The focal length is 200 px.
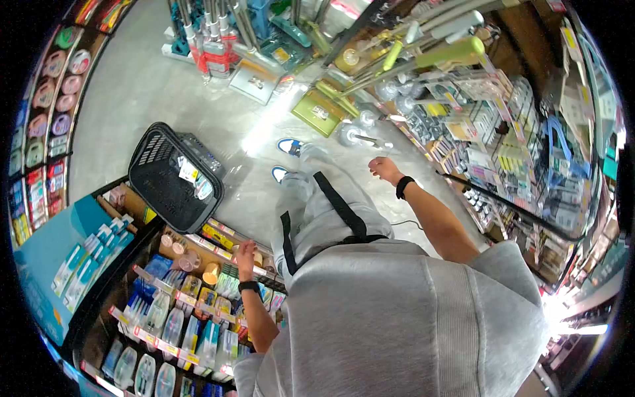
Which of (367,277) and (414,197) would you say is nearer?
(367,277)

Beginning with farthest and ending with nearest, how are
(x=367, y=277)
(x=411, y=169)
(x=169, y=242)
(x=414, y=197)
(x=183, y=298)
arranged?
1. (x=411, y=169)
2. (x=169, y=242)
3. (x=183, y=298)
4. (x=414, y=197)
5. (x=367, y=277)

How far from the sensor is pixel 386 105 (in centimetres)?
111.5

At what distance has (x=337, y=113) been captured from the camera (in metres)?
1.213

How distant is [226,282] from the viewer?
3.137 feet

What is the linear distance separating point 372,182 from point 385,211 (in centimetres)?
23.9

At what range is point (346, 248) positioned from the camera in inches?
12.36

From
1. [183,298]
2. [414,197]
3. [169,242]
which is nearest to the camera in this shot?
[414,197]

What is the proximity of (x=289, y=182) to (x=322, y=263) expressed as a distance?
91.8cm

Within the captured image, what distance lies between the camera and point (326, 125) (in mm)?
1229

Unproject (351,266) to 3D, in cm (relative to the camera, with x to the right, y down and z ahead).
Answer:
(4.2, 10.0, 27.0)

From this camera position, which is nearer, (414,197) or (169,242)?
(414,197)

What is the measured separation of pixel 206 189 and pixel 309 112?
0.786 metres

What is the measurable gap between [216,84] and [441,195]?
2.023 metres

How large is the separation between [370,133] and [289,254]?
1.060 metres

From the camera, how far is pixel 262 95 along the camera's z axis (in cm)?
107.0

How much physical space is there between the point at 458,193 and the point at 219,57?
2.076m

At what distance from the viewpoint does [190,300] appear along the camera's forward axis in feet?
2.156

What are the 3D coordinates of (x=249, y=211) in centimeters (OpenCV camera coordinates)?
(-48.4, 11.0, 131.2)

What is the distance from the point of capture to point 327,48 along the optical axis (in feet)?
3.018

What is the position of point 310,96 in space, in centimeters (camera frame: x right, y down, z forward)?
(-6.7, -58.0, 110.9)

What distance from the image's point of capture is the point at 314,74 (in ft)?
3.657

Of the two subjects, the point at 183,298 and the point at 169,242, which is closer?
the point at 183,298
